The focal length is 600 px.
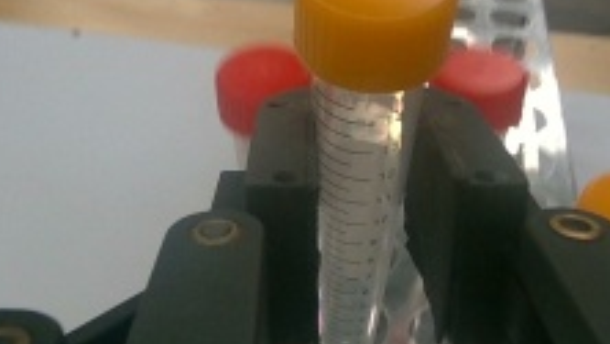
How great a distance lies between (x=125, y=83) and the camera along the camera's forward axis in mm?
352

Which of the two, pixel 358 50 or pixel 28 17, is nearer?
pixel 358 50

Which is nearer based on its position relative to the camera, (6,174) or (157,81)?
(6,174)

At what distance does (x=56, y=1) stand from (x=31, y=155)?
0.693ft

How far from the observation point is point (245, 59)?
5.10 inches

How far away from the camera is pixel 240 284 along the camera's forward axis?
0.208ft

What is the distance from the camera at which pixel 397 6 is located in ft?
0.205

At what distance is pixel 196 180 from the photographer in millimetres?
294

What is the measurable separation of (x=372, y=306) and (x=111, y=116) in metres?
0.249

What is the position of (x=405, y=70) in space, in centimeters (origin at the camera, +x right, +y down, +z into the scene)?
(1.1, -1.2, 6.8)

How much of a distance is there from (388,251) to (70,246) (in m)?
0.200

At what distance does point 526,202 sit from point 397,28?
0.098 feet

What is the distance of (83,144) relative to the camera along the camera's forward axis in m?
0.314

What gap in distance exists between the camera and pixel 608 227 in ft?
0.237

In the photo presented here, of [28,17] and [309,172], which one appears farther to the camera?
[28,17]

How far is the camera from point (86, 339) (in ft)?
0.227

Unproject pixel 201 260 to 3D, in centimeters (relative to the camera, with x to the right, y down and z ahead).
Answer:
(-1.1, 1.0, 6.7)

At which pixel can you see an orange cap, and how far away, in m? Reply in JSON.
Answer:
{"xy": [372, 9], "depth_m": 0.062}
